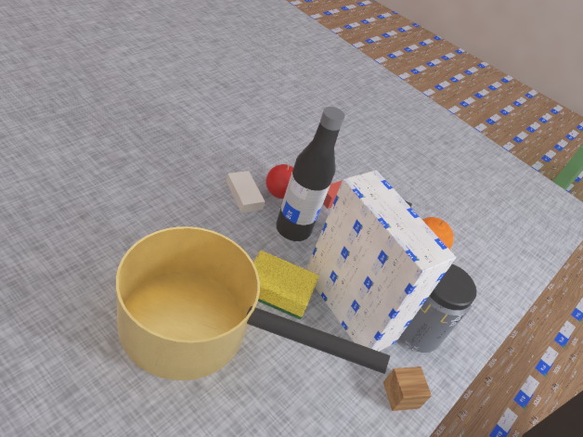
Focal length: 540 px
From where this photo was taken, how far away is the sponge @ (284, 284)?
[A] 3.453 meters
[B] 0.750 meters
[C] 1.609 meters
B
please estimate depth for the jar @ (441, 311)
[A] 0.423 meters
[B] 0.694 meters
B
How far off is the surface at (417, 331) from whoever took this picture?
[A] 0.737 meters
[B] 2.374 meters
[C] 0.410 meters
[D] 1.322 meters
A
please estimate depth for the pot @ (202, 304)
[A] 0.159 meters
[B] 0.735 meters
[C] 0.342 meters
B
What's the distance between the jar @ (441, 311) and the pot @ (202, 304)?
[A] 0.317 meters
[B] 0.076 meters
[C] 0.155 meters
A
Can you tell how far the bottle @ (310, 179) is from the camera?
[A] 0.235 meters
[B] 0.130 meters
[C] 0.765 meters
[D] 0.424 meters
C
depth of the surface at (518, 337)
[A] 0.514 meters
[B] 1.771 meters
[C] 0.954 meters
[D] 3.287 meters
B
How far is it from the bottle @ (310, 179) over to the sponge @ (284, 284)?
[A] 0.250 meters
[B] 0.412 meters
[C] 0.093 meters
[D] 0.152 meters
D
